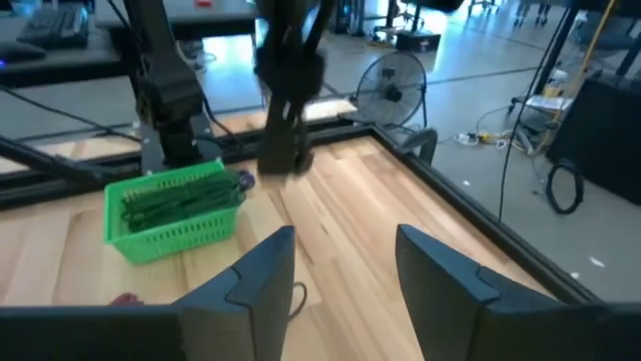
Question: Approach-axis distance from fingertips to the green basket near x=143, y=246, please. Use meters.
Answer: 0.224

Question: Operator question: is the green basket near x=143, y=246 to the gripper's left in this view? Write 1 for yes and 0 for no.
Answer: 1

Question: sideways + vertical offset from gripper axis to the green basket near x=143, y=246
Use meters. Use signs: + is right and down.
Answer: (-0.209, 0.142)

